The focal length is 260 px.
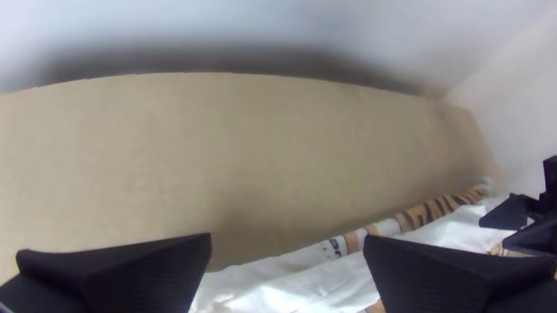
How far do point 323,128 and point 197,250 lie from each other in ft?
0.844

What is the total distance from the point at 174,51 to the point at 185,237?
0.479 metres

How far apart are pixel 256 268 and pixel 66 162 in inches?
7.90

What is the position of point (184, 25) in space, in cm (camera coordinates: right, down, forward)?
(-17.5, -24.5, 41.9)

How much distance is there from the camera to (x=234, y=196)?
235 millimetres

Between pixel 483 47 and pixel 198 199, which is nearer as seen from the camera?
pixel 198 199

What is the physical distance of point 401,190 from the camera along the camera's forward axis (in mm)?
336

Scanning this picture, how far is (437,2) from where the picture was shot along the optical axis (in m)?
0.479

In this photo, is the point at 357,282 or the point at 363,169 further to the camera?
the point at 363,169

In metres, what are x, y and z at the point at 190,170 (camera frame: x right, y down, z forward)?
(-0.081, 0.012, 0.230)

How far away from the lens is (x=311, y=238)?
24.6cm

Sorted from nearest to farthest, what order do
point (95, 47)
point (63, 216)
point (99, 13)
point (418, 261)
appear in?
1. point (418, 261)
2. point (63, 216)
3. point (99, 13)
4. point (95, 47)

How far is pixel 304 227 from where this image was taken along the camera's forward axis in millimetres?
249

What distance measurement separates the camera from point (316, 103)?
0.342 meters

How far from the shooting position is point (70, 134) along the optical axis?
0.192m

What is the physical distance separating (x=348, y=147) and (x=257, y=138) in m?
0.124

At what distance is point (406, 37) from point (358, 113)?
1.345 feet

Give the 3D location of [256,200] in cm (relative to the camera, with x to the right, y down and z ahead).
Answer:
(-2.1, 4.1, 24.2)

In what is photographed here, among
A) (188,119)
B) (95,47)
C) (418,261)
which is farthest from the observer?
(95,47)

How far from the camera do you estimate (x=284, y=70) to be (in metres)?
0.621

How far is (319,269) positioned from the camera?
0.214m

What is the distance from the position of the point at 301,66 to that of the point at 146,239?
55.3 centimetres

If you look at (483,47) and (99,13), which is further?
(483,47)
